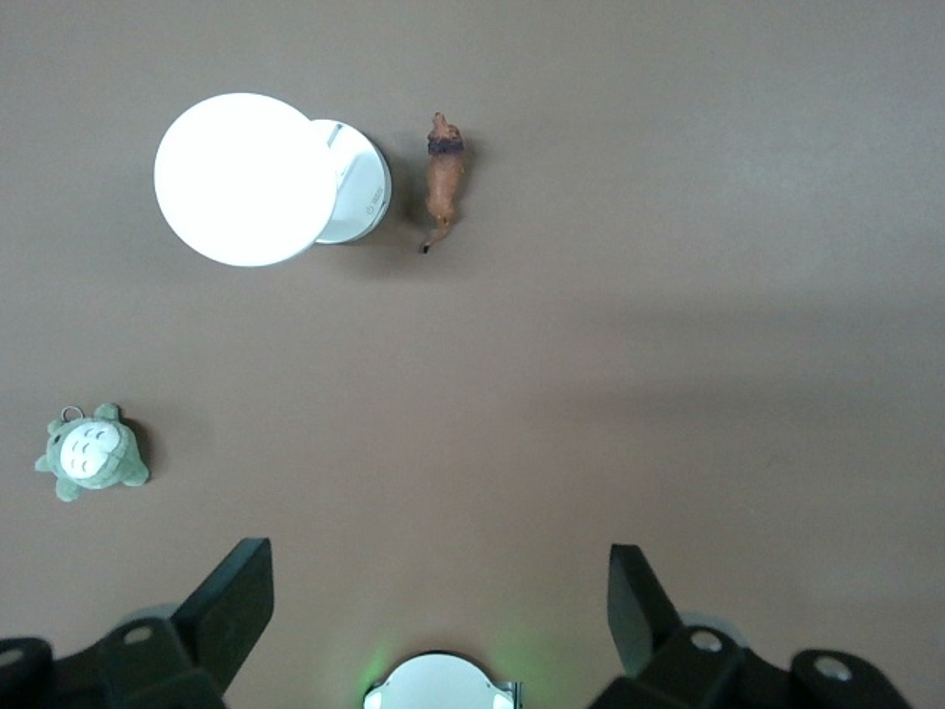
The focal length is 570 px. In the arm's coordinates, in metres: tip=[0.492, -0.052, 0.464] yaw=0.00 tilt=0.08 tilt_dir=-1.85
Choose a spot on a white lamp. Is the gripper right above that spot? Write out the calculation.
White lamp: pixel (257, 180)
Spot straight below the gripper: (476, 348)
Offset right in the picture ≈ -0.137 m
Offset up in the picture ≈ 0.148 m
Picture right, in the arm's axes = (cos(yaw), sin(yaw)) = (cos(0.00), sin(0.00)) = (1.000, 0.000)
Picture up, in the arm's axes = (-sin(yaw), cos(yaw)) = (0.000, 1.000)
Move = offset right · picture right + offset up · picture up = -0.137 · (1.000, 0.000) + 0.148 · (0.000, 1.000) = (-0.137, 0.148) m
Goal = tip + move = (0.492, -0.052) + (-0.137, 0.148) = (0.355, 0.096) m
Distance to move = √((-0.137)² + 0.148²) = 0.202 m
Lined up (within 0.02 m)? 0.202 ≥ 0.02, so no
